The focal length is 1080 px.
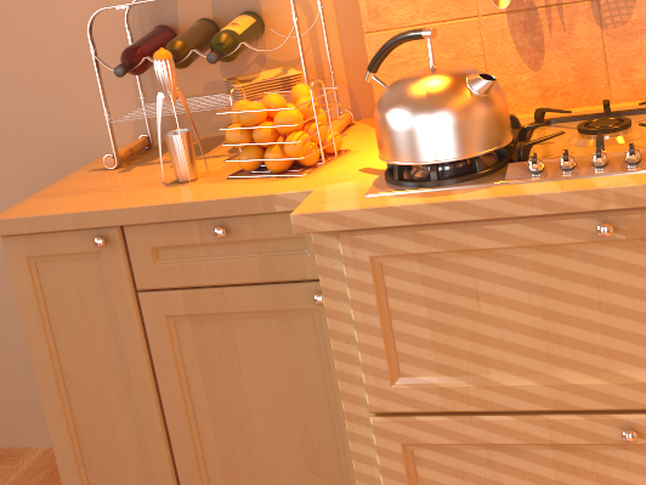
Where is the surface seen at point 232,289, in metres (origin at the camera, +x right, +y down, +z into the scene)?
(-0.18, 0.09, 2.16)

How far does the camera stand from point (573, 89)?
2.29 m

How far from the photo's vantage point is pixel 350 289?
6.30ft

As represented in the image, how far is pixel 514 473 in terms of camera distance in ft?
6.43

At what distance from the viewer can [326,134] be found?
2.21 m

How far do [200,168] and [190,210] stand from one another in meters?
0.29

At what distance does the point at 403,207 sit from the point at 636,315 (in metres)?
0.41

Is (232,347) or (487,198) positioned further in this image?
(232,347)

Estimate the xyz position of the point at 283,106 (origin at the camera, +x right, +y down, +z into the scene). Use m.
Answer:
(-0.08, -0.28, 2.20)

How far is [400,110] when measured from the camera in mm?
1875

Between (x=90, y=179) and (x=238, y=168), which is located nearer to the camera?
(x=238, y=168)

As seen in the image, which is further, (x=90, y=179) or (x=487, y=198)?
(x=90, y=179)

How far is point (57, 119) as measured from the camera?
283cm

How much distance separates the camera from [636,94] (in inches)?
89.1

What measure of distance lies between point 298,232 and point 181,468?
2.37 ft

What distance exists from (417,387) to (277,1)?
1069 mm

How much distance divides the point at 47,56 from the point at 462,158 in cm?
137

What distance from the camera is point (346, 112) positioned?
99.8 inches

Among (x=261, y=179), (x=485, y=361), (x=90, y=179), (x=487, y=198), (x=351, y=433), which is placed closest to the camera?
(x=487, y=198)

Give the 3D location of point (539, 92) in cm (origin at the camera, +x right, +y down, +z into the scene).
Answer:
(46, -32, 231)

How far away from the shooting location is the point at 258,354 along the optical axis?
2.21m

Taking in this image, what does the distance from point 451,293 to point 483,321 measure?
7 centimetres

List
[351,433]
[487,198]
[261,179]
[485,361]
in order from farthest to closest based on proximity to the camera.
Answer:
1. [261,179]
2. [351,433]
3. [485,361]
4. [487,198]
